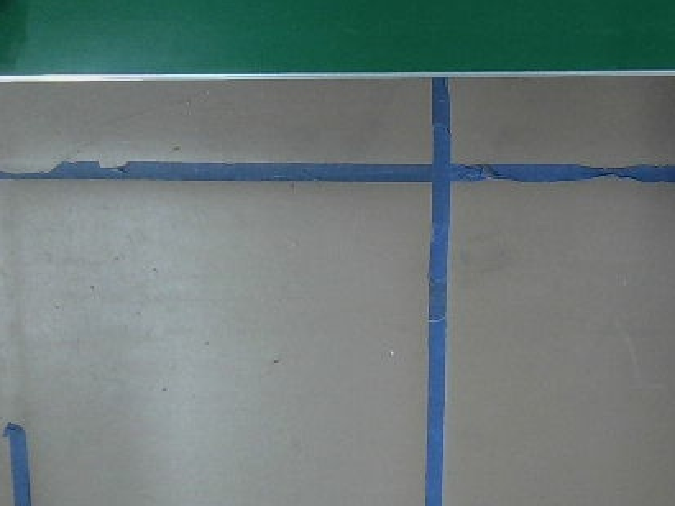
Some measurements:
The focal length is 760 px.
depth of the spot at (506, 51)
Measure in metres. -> 0.340 m
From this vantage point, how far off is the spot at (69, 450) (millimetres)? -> 463 mm
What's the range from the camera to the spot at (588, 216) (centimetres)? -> 41.9 cm
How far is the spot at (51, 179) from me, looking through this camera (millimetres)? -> 439 mm
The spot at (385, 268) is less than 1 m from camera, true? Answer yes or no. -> yes
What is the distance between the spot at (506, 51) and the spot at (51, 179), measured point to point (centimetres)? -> 25.9 cm
